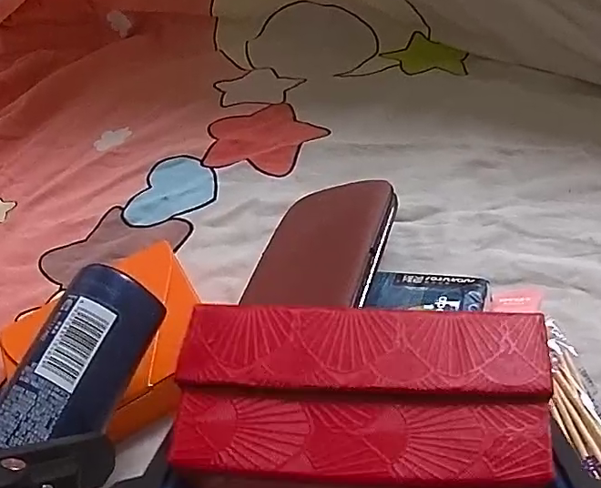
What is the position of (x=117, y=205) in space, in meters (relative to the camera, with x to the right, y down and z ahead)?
(-0.116, -0.025, 0.339)

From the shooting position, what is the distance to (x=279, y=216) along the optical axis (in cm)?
31.0

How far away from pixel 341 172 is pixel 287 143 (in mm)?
48

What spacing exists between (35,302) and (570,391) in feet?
0.914

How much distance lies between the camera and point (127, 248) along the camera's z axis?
0.312 m

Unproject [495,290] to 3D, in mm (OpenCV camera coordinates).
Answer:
(92, 22, 254)

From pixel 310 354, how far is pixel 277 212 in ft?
0.714

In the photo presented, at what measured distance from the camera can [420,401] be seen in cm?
9.1

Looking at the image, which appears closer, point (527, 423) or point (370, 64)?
point (527, 423)

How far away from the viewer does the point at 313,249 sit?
257 millimetres

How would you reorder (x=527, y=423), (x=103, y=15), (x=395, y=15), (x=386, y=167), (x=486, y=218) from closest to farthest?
(x=527, y=423)
(x=486, y=218)
(x=386, y=167)
(x=395, y=15)
(x=103, y=15)

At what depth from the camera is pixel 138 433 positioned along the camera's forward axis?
0.747ft

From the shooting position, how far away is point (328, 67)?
41.9cm

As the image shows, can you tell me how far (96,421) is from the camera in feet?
0.561

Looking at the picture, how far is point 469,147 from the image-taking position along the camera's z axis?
1.078ft

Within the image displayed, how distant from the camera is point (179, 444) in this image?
0.092m

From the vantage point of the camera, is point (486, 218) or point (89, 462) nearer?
point (89, 462)

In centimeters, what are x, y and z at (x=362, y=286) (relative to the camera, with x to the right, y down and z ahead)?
(2.5, 1.7, 22.6)

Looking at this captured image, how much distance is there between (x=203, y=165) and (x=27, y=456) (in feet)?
0.793

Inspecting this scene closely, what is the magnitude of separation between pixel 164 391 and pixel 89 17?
412mm

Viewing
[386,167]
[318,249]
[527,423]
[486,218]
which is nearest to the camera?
[527,423]

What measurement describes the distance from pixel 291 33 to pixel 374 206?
24.9 centimetres

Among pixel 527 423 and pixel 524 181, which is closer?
pixel 527 423
